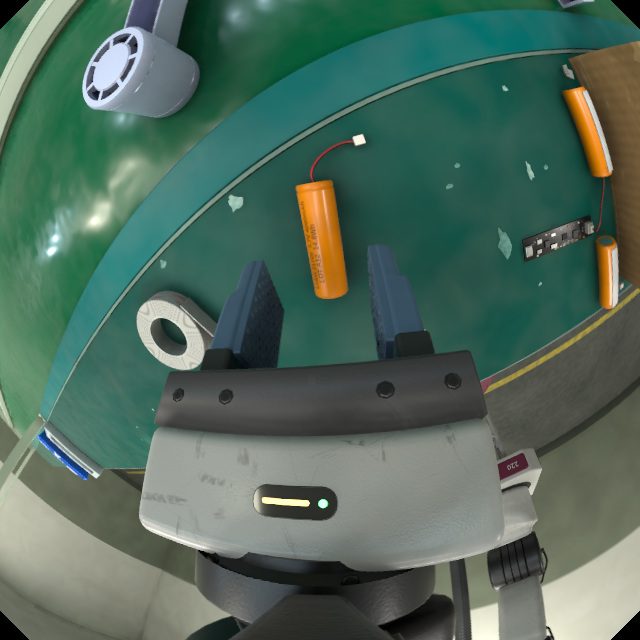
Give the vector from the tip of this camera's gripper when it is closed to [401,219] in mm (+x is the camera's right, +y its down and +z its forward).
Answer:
(51, -45, 22)

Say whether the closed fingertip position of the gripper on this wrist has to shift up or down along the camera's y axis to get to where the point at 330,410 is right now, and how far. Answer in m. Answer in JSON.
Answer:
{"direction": "down", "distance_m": 0.041}

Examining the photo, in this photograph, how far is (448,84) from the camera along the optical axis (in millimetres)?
101

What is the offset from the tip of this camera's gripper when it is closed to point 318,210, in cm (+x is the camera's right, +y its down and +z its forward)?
(-0.1, -4.1, 0.5)

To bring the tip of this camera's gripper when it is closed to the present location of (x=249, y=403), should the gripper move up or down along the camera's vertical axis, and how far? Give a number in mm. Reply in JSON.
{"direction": "down", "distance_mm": 42}

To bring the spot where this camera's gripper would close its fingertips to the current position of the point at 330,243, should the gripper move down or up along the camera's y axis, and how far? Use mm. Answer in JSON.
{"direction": "up", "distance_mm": 24}

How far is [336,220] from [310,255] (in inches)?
1.03

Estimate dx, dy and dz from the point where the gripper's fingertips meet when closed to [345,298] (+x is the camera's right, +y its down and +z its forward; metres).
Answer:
(0.018, 0.004, 0.054)

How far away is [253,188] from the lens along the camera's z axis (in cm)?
14.9

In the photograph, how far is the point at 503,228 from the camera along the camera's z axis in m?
0.145

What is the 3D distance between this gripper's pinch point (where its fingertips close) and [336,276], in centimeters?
2.8

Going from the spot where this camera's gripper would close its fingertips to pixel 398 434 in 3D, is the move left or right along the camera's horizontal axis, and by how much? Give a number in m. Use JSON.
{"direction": "right", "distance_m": 0.017}

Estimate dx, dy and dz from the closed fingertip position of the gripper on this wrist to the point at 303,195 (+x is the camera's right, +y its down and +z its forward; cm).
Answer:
(-1.0, -4.9, 0.2)

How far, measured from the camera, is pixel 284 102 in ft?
0.382

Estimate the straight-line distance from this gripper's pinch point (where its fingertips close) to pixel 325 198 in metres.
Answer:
0.047

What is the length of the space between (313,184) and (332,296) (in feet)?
0.224

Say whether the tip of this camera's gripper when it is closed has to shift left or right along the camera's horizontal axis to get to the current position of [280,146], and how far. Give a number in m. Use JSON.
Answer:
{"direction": "left", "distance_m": 0.025}

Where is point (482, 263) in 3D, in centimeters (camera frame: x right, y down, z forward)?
(11.7, -4.1, 16.0)

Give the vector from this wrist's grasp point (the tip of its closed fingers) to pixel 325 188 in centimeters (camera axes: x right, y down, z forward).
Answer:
(0.2, -5.3, 0.0)

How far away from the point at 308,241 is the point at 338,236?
18 millimetres
